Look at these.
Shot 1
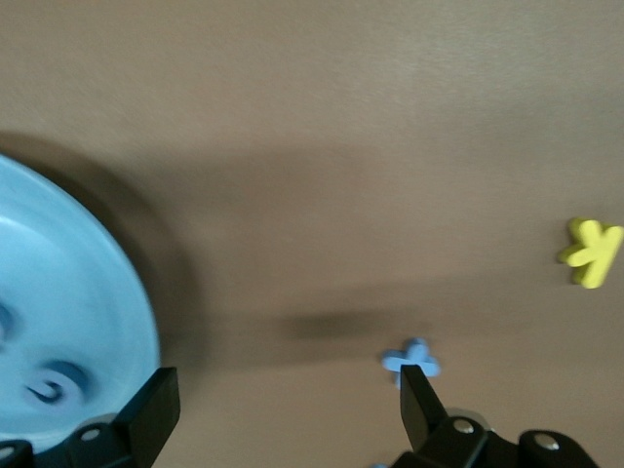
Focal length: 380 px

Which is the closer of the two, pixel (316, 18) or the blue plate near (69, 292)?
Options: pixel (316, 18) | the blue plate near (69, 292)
pixel (316, 18)
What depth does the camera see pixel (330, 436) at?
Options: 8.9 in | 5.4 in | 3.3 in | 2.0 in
8.9 in
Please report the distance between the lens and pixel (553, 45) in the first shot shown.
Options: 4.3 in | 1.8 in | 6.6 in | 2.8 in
6.6 in
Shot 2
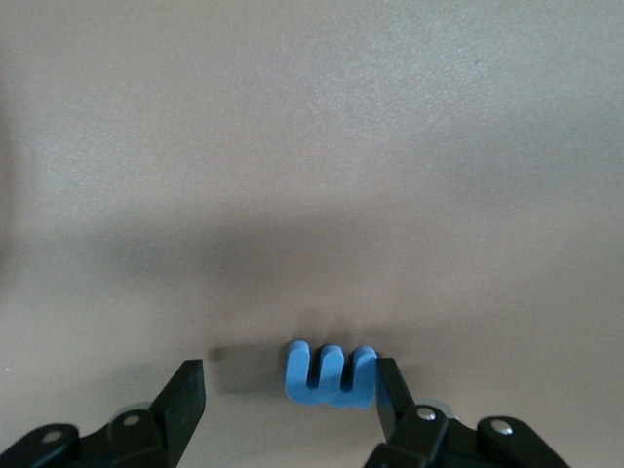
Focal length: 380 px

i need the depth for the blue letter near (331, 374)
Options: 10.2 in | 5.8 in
5.8 in
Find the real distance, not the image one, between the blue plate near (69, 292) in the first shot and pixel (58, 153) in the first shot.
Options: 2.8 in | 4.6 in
2.8 in
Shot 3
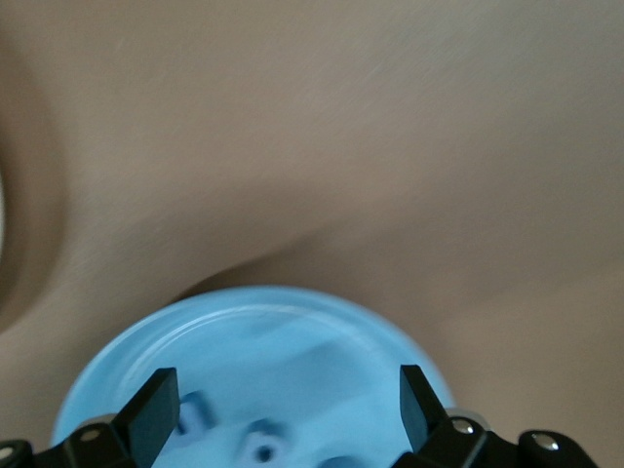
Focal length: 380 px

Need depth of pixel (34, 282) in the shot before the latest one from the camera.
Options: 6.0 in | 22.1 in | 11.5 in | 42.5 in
6.0 in
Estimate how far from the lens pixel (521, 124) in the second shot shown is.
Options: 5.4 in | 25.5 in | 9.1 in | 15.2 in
5.4 in
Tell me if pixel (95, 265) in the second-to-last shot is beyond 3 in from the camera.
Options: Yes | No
Yes
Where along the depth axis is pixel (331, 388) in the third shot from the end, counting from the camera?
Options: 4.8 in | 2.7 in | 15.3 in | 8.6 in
8.6 in
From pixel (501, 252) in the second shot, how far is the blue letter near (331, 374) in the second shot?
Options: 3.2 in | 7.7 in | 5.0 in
3.2 in
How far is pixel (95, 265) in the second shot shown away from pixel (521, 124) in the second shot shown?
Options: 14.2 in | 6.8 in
6.8 in
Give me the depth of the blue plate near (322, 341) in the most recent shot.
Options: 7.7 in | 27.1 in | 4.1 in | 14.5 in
7.7 in
